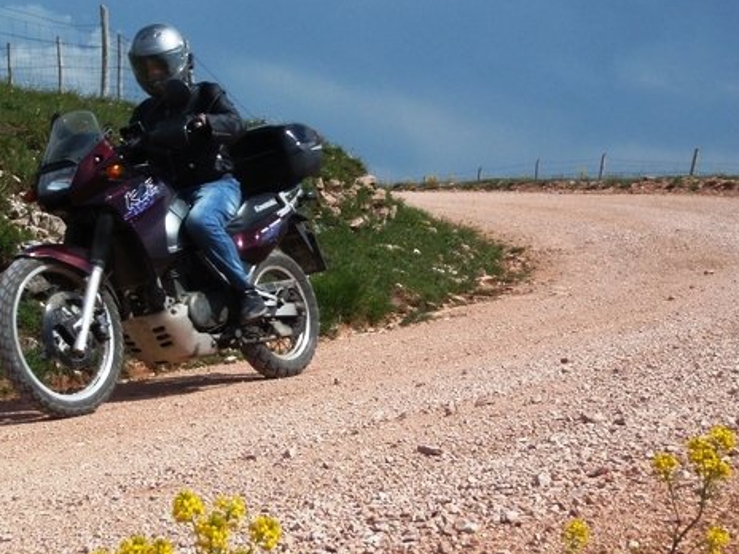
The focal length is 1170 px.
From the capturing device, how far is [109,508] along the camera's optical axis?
173 inches

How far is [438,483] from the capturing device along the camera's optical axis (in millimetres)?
4488

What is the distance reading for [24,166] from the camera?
12705 mm

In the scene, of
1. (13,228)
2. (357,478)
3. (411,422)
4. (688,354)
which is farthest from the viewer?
(13,228)

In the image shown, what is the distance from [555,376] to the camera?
6.80 m

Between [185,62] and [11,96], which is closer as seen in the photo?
[185,62]

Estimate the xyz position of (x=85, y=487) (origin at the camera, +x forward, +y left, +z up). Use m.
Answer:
(4.83, 1.19, -0.88)

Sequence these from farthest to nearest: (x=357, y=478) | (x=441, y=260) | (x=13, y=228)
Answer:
(x=441, y=260)
(x=13, y=228)
(x=357, y=478)

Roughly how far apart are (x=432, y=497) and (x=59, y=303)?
11.5 feet

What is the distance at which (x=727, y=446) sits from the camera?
3.22m

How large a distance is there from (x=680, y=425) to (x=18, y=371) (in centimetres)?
372

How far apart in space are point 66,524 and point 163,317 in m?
3.36

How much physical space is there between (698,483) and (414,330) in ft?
21.7

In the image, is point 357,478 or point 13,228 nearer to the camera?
point 357,478

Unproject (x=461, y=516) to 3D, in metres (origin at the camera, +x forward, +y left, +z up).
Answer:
(4.07, -0.31, -0.83)

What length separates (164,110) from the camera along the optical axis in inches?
315

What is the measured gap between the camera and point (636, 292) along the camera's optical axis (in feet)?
40.6

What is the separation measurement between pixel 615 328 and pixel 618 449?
445 centimetres

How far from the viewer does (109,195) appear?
726cm

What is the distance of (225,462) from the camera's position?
513cm

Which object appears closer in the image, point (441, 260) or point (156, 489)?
point (156, 489)

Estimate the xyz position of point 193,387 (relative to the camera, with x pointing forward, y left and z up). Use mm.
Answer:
(8218, 1243, -783)

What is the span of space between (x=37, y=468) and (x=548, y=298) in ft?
26.1
